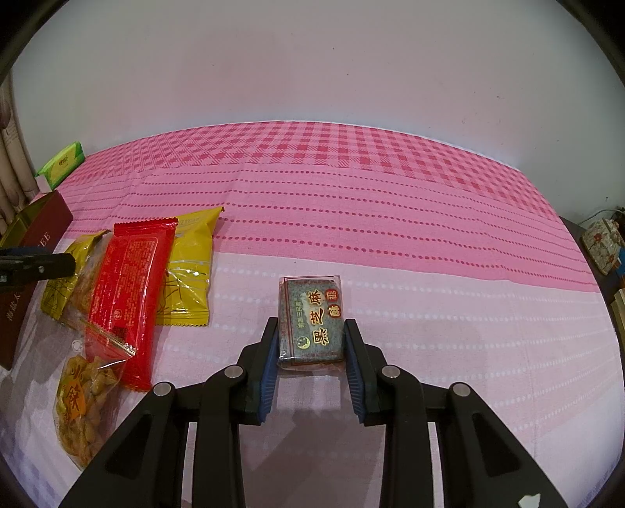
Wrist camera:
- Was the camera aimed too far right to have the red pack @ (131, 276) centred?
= yes
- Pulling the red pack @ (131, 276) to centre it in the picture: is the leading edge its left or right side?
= right
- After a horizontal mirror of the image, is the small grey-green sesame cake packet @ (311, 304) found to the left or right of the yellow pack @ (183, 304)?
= left
